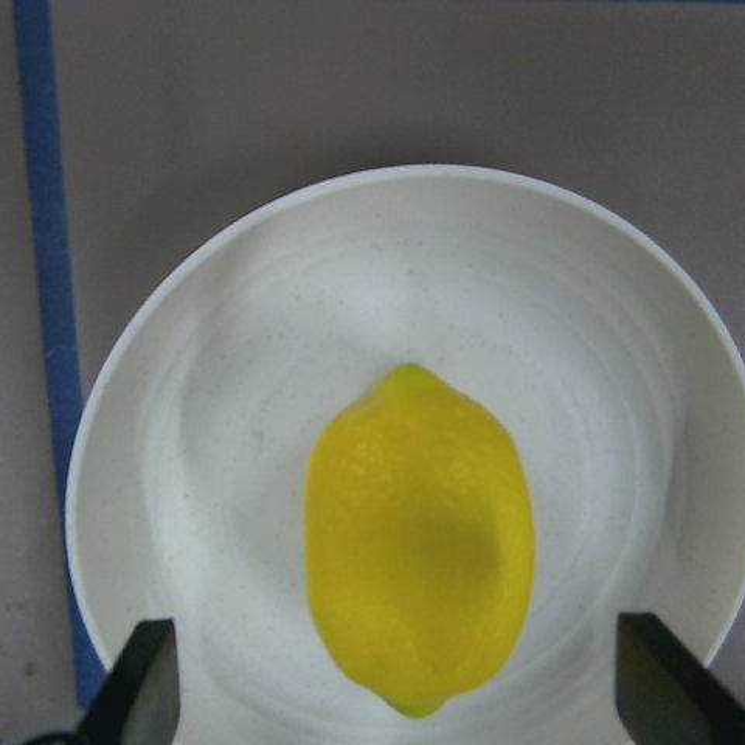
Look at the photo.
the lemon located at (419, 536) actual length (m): 0.089
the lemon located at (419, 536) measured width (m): 0.055
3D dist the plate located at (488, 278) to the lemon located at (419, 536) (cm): 8.3
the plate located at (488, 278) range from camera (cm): 21.1
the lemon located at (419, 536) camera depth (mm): 167
